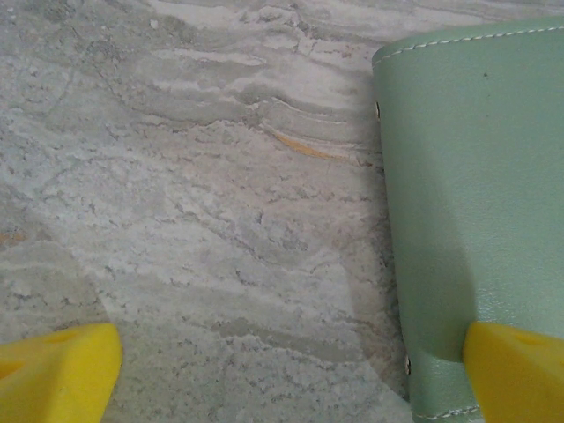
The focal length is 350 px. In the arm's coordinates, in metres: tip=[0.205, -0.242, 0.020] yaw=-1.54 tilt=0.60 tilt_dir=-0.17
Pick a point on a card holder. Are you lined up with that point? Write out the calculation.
Card holder: at (476, 194)
Going straight down, the gripper lands at: (287, 336)
Error right in the picture ≈ 0.047 m
Error up in the picture ≈ 0.039 m
Picture right, in the arm's axes = (cos(yaw), sin(yaw)) = (cos(-1.54), sin(-1.54)) = (0.031, -1.000)
Picture up, in the arm's axes = (-sin(yaw), cos(yaw)) = (1.000, 0.031)
Move = error right × picture right + error up × picture up = 0.047 × (0.031, -1.000) + 0.039 × (1.000, 0.031) = (0.040, -0.046) m
New position = tip + move = (0.205, -0.242) + (0.040, -0.046) = (0.245, -0.288) m
Length of the move = √(0.040² + (-0.046)²) = 0.061 m
Lined up (within 0.02 m)? 0.061 ≥ 0.02, so no
